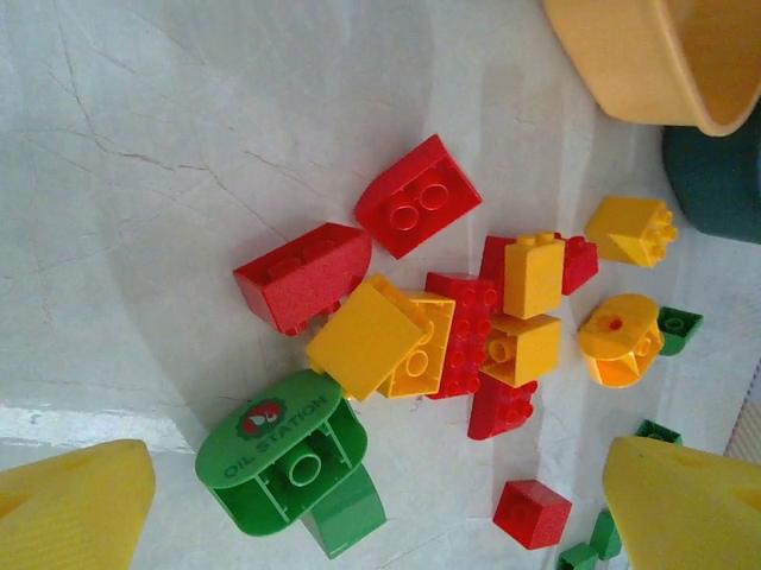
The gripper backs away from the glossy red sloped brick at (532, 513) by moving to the left.
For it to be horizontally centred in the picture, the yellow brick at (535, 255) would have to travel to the left.
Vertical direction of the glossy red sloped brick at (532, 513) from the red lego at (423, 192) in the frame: down
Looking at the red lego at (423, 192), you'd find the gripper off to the left in this shot.
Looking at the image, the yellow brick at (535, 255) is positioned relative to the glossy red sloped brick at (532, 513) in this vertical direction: up.
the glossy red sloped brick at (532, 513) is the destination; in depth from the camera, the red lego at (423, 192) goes farther
